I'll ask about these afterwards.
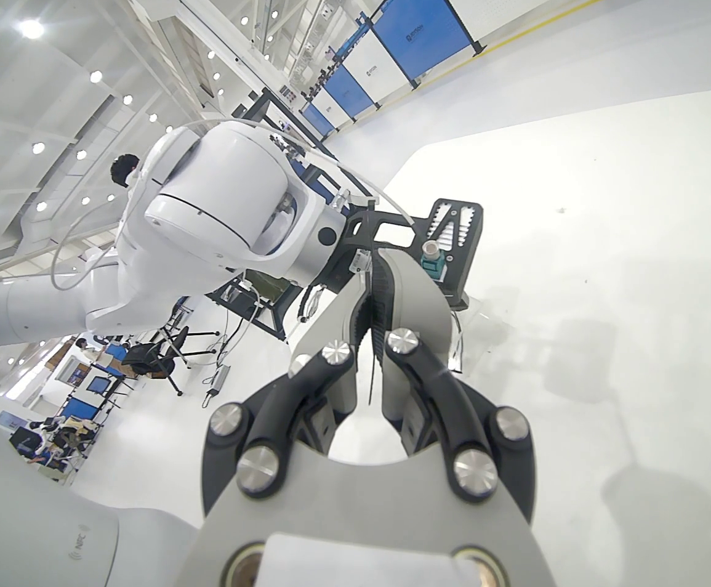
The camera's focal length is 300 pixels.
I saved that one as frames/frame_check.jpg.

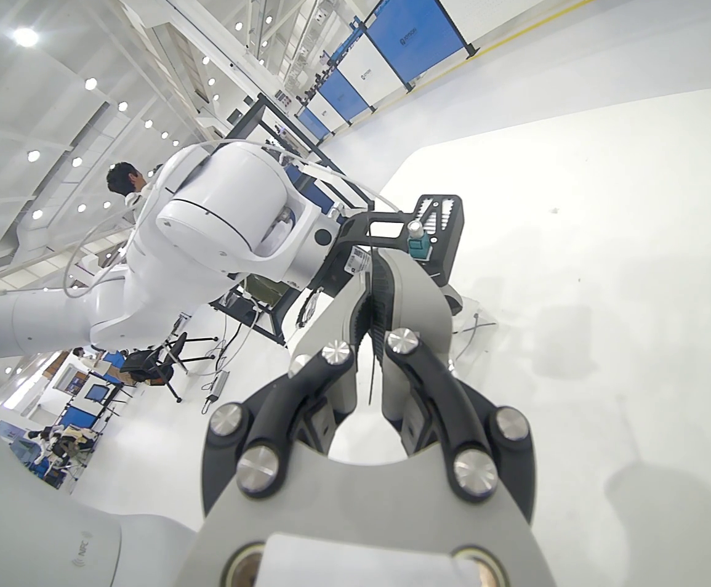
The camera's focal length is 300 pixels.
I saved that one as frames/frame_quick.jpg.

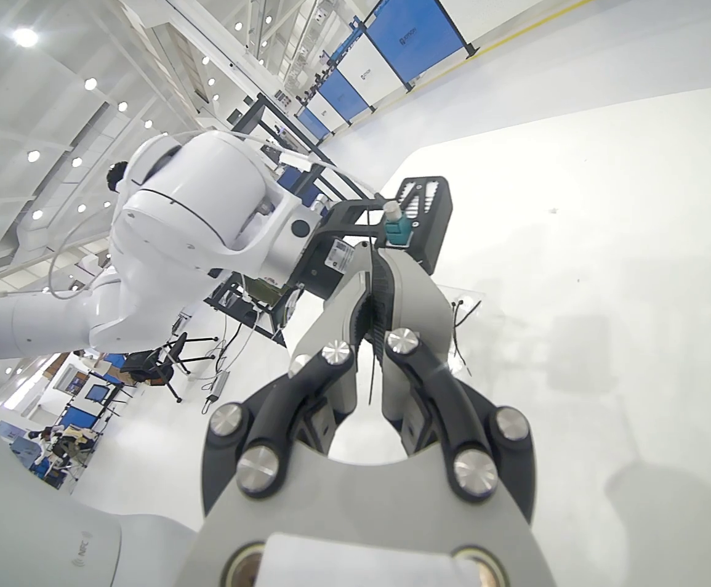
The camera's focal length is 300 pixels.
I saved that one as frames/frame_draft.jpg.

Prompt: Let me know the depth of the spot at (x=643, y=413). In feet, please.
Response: 0.6 feet.

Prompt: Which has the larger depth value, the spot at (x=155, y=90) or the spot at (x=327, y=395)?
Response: The spot at (x=155, y=90).

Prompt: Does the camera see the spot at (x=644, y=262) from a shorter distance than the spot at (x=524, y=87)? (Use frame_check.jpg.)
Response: Yes.

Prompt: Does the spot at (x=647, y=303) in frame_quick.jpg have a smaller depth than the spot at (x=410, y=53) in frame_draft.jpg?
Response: Yes.

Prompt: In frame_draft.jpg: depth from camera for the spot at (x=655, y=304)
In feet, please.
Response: 0.7 feet.

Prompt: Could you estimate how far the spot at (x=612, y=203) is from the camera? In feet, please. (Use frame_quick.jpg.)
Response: 0.9 feet.

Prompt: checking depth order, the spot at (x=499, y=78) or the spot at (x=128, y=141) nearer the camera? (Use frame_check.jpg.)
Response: The spot at (x=499, y=78).

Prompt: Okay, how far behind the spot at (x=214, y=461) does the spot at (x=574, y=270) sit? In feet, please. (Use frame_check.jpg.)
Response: 0.7 feet.

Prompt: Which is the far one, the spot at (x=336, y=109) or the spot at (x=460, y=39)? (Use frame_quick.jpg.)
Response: The spot at (x=336, y=109).

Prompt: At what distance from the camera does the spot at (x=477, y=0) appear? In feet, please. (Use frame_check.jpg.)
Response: 8.7 feet.

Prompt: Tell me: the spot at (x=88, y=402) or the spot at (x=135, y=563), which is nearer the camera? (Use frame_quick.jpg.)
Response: The spot at (x=135, y=563).

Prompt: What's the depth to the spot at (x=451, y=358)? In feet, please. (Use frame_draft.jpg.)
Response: 1.1 feet.

